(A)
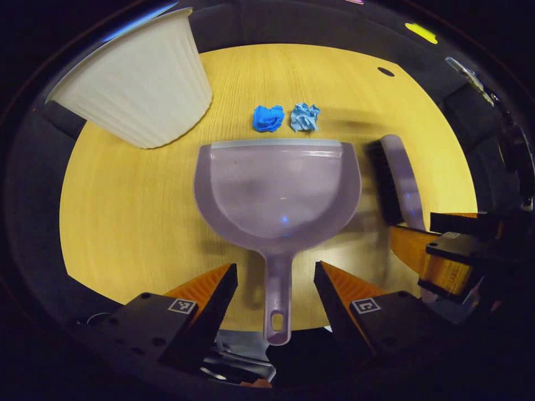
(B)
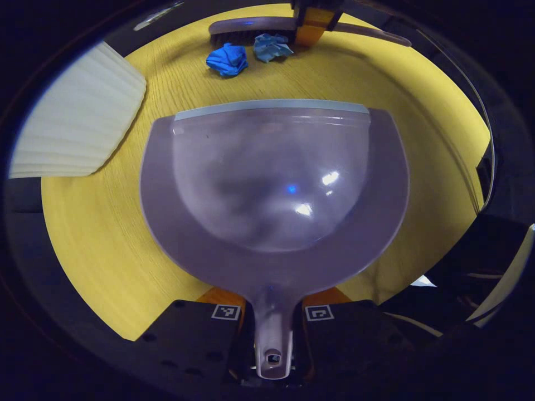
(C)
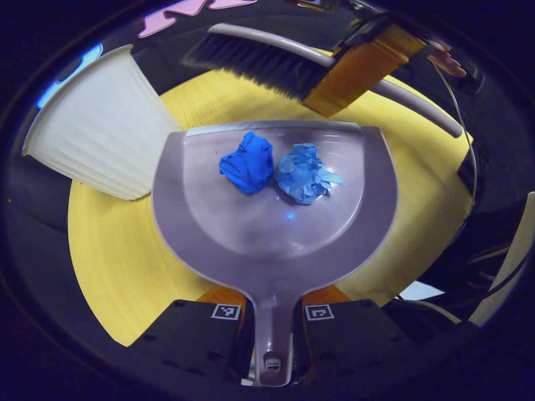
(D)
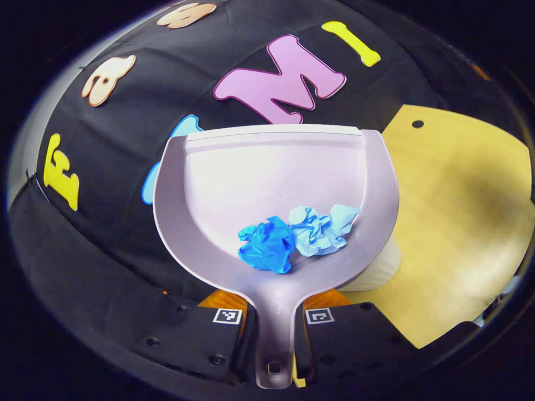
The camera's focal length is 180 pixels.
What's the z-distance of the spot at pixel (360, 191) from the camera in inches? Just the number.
5.7
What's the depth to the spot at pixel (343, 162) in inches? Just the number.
5.8
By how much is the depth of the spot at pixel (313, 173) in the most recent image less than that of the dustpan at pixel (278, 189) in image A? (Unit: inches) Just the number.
3.8
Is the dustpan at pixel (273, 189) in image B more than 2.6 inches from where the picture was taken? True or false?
True.
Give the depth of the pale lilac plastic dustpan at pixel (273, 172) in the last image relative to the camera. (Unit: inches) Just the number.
5.9
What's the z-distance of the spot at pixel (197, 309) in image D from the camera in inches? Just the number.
2.8
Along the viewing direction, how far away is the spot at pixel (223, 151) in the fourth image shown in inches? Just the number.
6.1
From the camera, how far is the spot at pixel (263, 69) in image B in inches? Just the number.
6.2
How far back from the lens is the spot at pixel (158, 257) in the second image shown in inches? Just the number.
6.3
